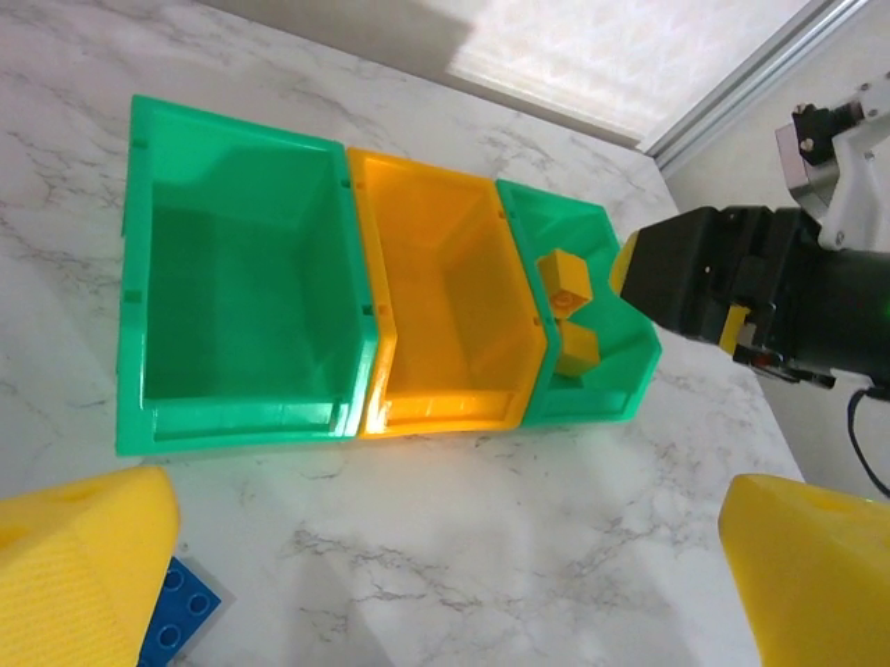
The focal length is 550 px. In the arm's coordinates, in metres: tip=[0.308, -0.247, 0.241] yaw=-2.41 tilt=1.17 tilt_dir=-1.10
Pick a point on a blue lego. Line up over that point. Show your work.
Blue lego: at (187, 603)
Going straight down, the gripper lands at: (213, 609)
Gap right in the picture: about -0.012 m
Gap up in the picture: about 0.001 m
Picture right, in the arm's axes = (cos(yaw), sin(yaw)) = (cos(-2.41), sin(-2.41)) = (-0.744, -0.668)
Picture up, in the arm's axes = (-sin(yaw), cos(yaw)) = (0.668, -0.744)
Move = gap right * picture right + gap up * picture up = -0.012 * (-0.744, -0.668) + 0.001 * (0.668, -0.744) = (0.010, 0.007) m
Goal = tip + move = (0.308, -0.247) + (0.010, 0.007) = (0.318, -0.240) m
Distance to move = sqrt(0.010^2 + 0.007^2) = 0.012 m
Lined up to begin with (within 0.02 m)? 0.012 < 0.02, so yes
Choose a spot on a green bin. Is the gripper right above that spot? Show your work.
Green bin: at (248, 330)
Going straight down, the gripper lands at: (213, 609)
Gap right in the picture: about -0.012 m, after correcting for the viewing angle (in raw pixels, the point is right of the landing spot)
Gap up in the picture: about 0.157 m
Picture right, in the arm's axes = (cos(yaw), sin(yaw)) = (cos(-2.41), sin(-2.41)) = (-0.744, -0.668)
Picture up, in the arm's axes = (-sin(yaw), cos(yaw)) = (0.668, -0.744)
Move = gap right * picture right + gap up * picture up = -0.012 * (-0.744, -0.668) + 0.157 * (0.668, -0.744) = (0.114, -0.109) m
Goal = tip + move = (0.308, -0.247) + (0.114, -0.109) = (0.422, -0.356) m
Distance to move = sqrt(0.114^2 + (-0.109)^2) = 0.158 m
Lined up (within 0.02 m)? 0.158 >= 0.02, so no
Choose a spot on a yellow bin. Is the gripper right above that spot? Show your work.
Yellow bin: at (462, 348)
Going straight down, the gripper lands at: (213, 609)
Gap right in the picture: about 0.142 m
Gap up in the picture: about 0.191 m
Picture right, in the arm's axes = (cos(yaw), sin(yaw)) = (cos(-2.41), sin(-2.41)) = (-0.744, -0.668)
Picture up, in the arm's axes = (-sin(yaw), cos(yaw)) = (0.668, -0.744)
Move = gap right * picture right + gap up * picture up = 0.142 * (-0.744, -0.668) + 0.191 * (0.668, -0.744) = (0.022, -0.237) m
Goal = tip + move = (0.308, -0.247) + (0.022, -0.237) = (0.330, -0.484) m
Distance to move = sqrt(0.022^2 + (-0.237)^2) = 0.238 m
Lined up (within 0.02 m)? 0.238 >= 0.02, so no
